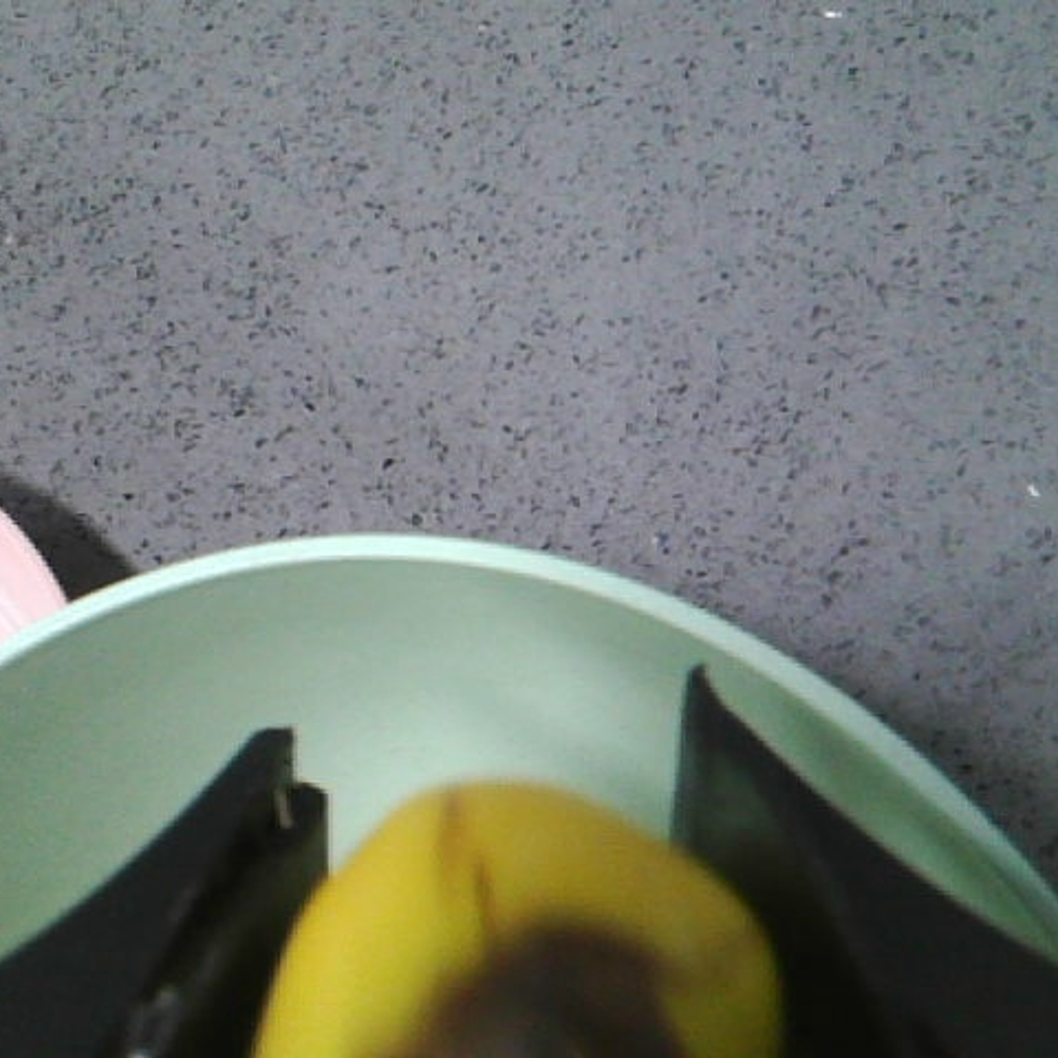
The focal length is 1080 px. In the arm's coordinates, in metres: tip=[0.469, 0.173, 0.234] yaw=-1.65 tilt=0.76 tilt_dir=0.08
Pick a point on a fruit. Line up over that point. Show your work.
Fruit: at (523, 929)
Spot straight below the gripper: (499, 801)
Gap right in the image ≈ 0.007 m
Gap up in the image ≈ -0.012 m
Image right, in the arm's axes = (cos(yaw), sin(yaw)) = (cos(-1.65), sin(-1.65)) = (-0.079, -0.997)
Image up, in the arm's axes = (-sin(yaw), cos(yaw)) = (0.997, -0.079)
Move = gap right · image right + gap up · image up = 0.007 · (-0.079, -0.997) + (-0.012) · (0.997, -0.079) = (-0.013, -0.006) m
Target = tip + move = (0.469, 0.173) + (-0.013, -0.006) = (0.456, 0.167) m
Length of the move = √((-0.013)² + (-0.006)²) = 0.014 m
Lined up before moving (within 0.02 m)? 0.014 < 0.02, so yes
